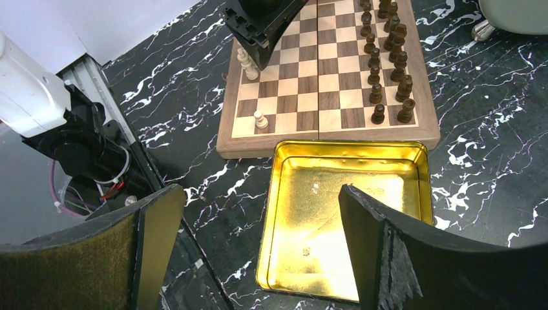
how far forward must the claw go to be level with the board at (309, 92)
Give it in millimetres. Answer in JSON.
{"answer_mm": 244}
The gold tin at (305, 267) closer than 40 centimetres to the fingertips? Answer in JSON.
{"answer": true}
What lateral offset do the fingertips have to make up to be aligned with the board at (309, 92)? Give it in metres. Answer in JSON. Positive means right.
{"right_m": 0.060}
